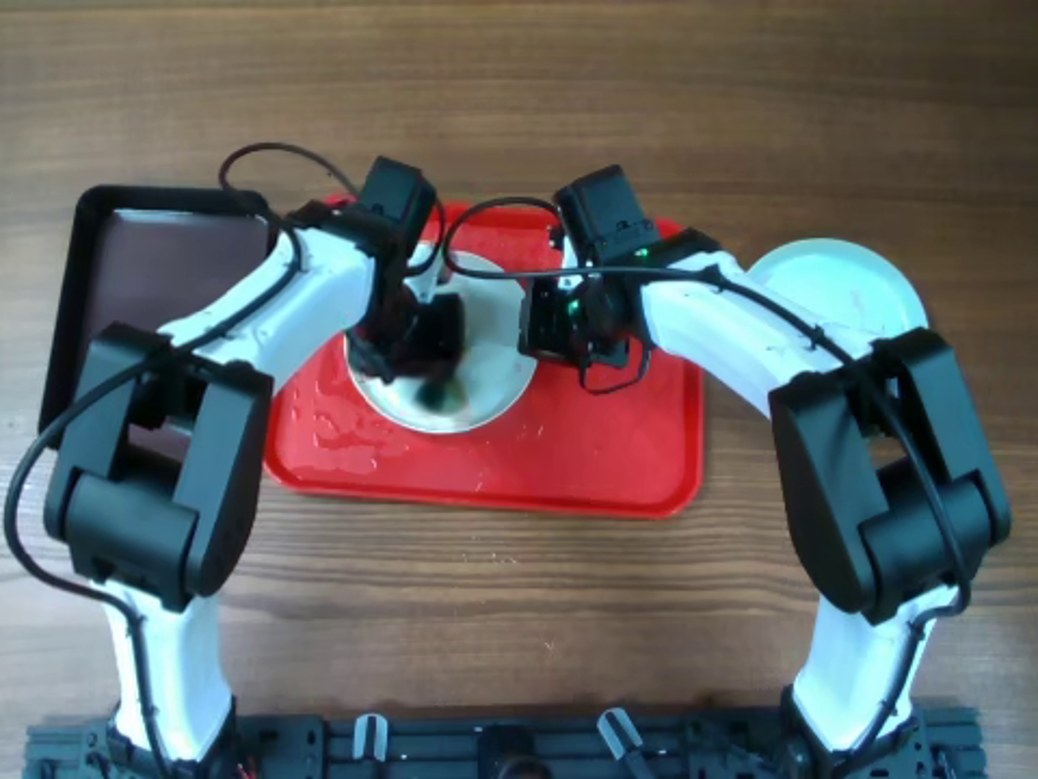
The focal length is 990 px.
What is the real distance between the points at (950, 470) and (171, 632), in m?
0.424
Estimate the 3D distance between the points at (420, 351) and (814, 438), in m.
0.408
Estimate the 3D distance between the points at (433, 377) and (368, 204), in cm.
17.1
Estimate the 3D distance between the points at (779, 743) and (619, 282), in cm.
35.4
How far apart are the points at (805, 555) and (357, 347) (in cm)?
44.2
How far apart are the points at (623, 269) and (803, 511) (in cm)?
22.8
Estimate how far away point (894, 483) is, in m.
0.504
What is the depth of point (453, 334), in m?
0.826
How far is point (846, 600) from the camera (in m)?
0.506
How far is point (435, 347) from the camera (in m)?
0.827
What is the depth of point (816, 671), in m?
0.650
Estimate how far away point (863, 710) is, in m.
0.627
